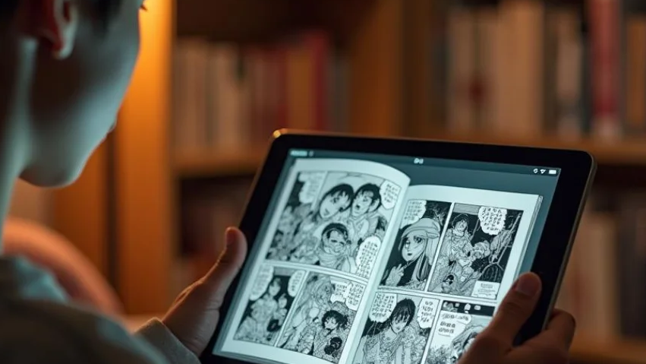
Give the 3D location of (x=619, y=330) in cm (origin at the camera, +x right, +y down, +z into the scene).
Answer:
(61, 30, 221)

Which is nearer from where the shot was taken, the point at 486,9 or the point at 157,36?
the point at 157,36

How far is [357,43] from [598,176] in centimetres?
65

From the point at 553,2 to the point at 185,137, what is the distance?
886mm

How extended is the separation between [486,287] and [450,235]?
56 millimetres

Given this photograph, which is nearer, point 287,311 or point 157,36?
point 287,311

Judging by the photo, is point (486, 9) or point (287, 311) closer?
point (287, 311)

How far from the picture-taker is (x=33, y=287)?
1.88ft

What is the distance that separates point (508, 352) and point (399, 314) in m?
0.12

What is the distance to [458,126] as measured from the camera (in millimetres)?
2397

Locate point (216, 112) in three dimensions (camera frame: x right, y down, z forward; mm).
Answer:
(-219, -142, 2207)

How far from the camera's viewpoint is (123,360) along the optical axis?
1.77ft

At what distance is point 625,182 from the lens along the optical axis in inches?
96.9

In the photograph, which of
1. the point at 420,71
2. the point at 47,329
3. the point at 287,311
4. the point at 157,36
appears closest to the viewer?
the point at 47,329

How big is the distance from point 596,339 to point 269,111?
32.9 inches

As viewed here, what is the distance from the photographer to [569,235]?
2.49ft

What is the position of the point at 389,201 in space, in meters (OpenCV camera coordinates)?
(0.05, 0.02, 0.87)

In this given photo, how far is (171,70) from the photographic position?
6.85 feet

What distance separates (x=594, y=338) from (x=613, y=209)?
28 cm

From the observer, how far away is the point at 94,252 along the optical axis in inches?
87.5

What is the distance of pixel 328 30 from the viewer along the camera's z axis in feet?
8.37

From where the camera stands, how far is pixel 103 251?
2.21m

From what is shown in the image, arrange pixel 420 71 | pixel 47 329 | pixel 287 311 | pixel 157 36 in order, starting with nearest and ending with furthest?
1. pixel 47 329
2. pixel 287 311
3. pixel 157 36
4. pixel 420 71
